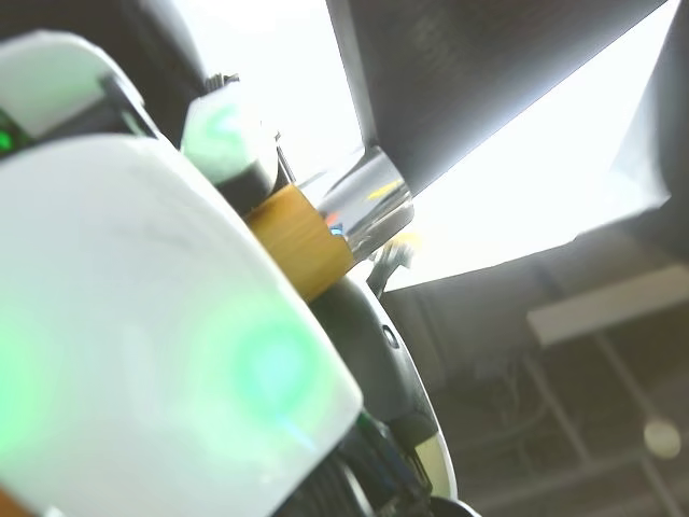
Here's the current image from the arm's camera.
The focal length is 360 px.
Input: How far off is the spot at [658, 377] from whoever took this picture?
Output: 181.9 cm.
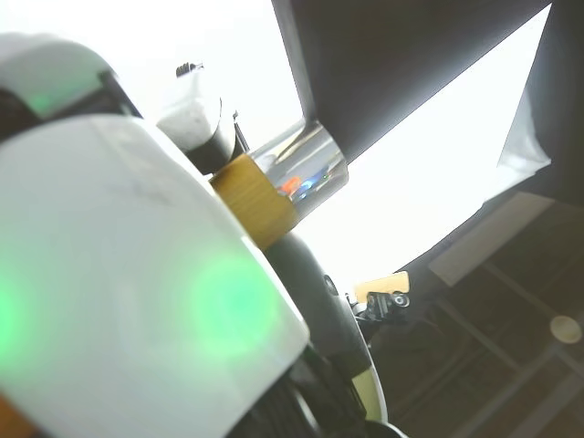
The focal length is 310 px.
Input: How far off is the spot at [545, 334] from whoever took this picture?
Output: 178.7 cm.
